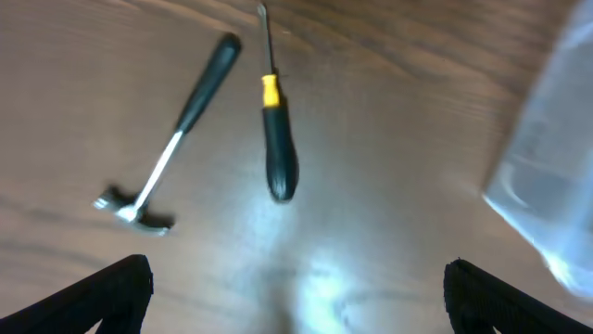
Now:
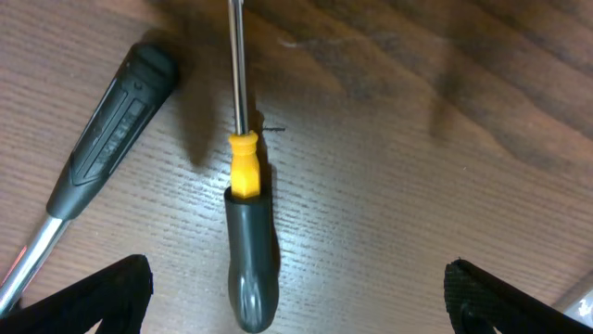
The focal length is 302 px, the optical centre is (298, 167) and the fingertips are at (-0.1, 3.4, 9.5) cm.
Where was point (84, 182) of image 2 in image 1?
[195, 107]
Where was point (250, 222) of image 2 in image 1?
[274, 119]
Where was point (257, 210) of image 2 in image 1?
[277, 113]
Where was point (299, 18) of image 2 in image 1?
[290, 19]
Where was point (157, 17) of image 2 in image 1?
[228, 28]
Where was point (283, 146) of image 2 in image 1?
[290, 84]
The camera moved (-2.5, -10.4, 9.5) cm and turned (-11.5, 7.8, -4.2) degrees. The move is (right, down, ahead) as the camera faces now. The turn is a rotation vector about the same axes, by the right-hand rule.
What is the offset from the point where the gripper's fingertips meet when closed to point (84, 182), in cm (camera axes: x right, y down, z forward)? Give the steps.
In image 1: (195, 107)
Lens distortion: small
With the camera's turn undone = (195, 107) rotated by (11.5, -7.8, 4.2) degrees = (145, 24)
Shift in y = 24 - 182 = -158 px
Pixels from centre = 24 - 167 = -143 px
Depth = (focal length · move down - pixels from centre · move ahead) / shift = (302 · (-10.4) - (-143) · 9.5) / (-158) = (-3140.8 - (-1358.5)) / (-158) = -1782.3 / (-158) = 11.3 cm
Right of the camera = (x - centre x) · depth / focal length = (84 - 298) · 11.3 / 302 = -8.0 cm
Down from the camera = (y - centre y) · depth / focal length = (182 - 167) · 11.3 / 302 = 0.6 cm
From the fingertips = (right, down, depth) - fingertips = (-8.0, 0.6, 11.3) - (-0.1, 3.4, 9.5) = (-7.9, -2.8, 1.8) cm
Is that point where the fingertips would close? no
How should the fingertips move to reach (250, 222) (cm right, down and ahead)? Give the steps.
In image 1: (274, 119)
Lens distortion: small
With the camera's turn undone = (274, 119) rotated by (11.5, -7.8, 4.2) degrees = (235, 49)
Shift in y = 49 - 222 = -173 px
Pixels from centre = 49 - 167 = -118 px
Depth = (focal length · move down - pixels from centre · move ahead) / shift = (302 · (-10.4) - (-118) · 9.5) / (-173) = (-3140.8 - (-1121)) / (-173) = -2019.8 / (-173) = 11.7 cm
Right of the camera = (x - centre x) · depth / focal length = (250 - 298) · 11.7 / 302 = -1.9 cm
Down from the camera = (y - centre y) · depth / focal length = (222 - 167) · 11.7 / 302 = 2.1 cm
From the fingertips = (right, down, depth) - fingertips = (-1.9, 2.1, 11.7) - (-0.1, 3.4, 9.5) = (-1.8, -1.3, 2.2) cm
Is that point where the fingertips would close? no
